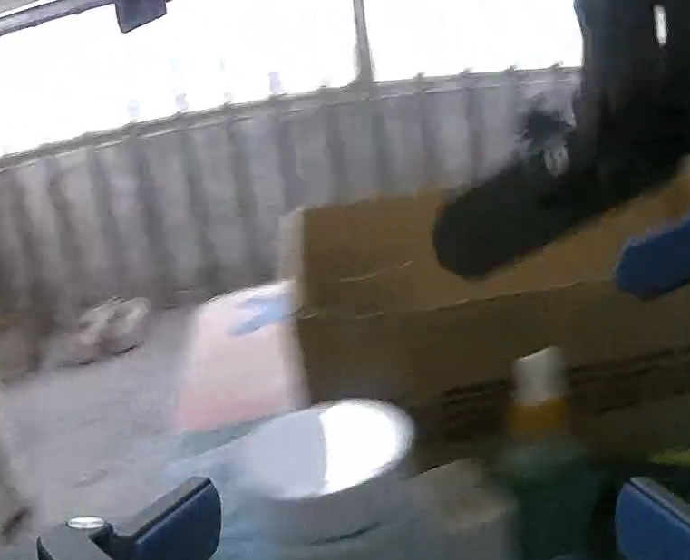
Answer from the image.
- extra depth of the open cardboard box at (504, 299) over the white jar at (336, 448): 8 cm
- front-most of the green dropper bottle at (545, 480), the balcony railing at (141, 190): the green dropper bottle
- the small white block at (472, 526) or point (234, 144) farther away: point (234, 144)
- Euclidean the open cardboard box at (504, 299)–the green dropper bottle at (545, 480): 8 cm
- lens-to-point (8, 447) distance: 117 cm
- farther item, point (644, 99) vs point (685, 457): point (685, 457)
